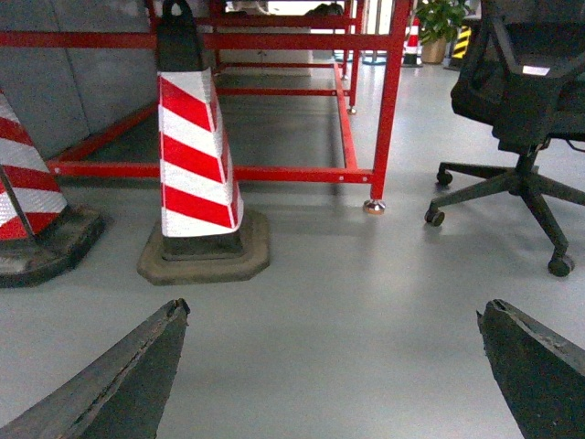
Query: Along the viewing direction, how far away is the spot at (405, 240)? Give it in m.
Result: 1.162 m.
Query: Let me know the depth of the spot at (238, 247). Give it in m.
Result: 1.021 m.
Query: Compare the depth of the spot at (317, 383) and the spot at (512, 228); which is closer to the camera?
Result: The spot at (317, 383).
